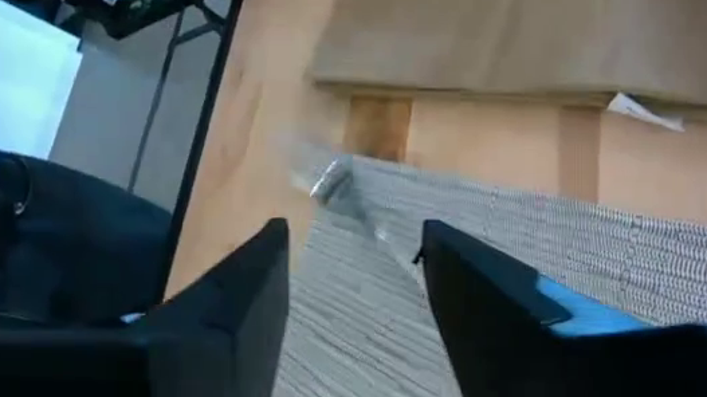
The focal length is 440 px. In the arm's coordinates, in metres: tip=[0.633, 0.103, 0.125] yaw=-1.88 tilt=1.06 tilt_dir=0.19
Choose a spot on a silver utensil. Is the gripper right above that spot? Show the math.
Silver utensil: pixel (332, 184)
Going straight down, the gripper lands at: (518, 312)
Gap right in the image ≈ -0.091 m
Gap up in the image ≈ 0.085 m
Image right, in the arm's axes = (cos(yaw), sin(yaw)) = (cos(-1.88), sin(-1.88)) = (-0.304, -0.953)
Image up, in the arm's axes = (-sin(yaw), cos(yaw)) = (0.953, -0.304)
Move = gap right × image right + gap up × image up = -0.091 × (-0.304, -0.953) + 0.085 × (0.953, -0.304) = (0.109, 0.061) m
New position = tip + move = (0.633, 0.103) + (0.109, 0.061) = (0.742, 0.164) m
Length of the move = √(0.109² + 0.061²) = 0.125 m
Lined up (within 0.02 m)? 0.125 ≥ 0.02, so no
